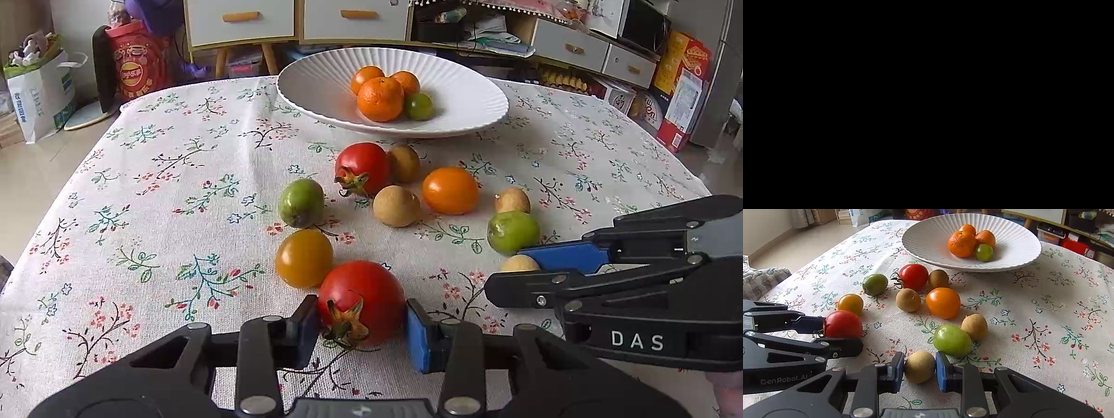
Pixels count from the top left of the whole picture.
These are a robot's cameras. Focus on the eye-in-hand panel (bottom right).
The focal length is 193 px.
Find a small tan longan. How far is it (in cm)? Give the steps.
Pixel: (920, 366)
Opposite edges: (919, 350), (920, 383)
Size in pixels = sqrt((920 - 919)^2 + (383 - 350)^2) = 33 px
Real size ≈ 2.7 cm
Distance from the camera = focal length * real size / size in pixels = 193 * 2.7 / 33 = 15.8 cm
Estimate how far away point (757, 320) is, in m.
0.127
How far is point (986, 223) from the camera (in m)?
0.317
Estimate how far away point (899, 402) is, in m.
0.145
